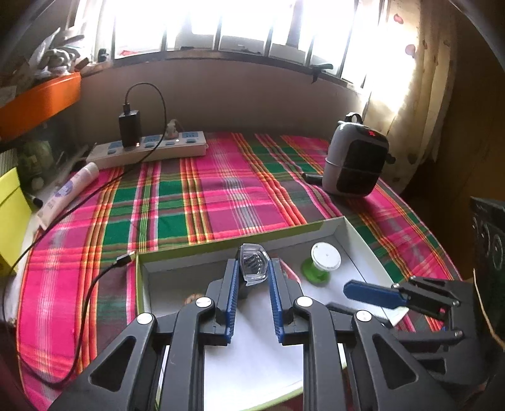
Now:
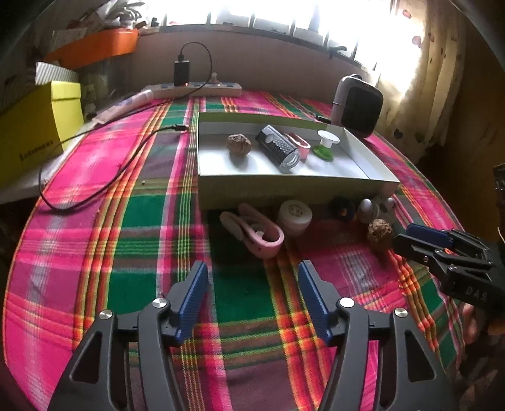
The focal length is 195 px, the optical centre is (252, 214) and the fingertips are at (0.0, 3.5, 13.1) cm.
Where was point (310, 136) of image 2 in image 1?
[298, 240]
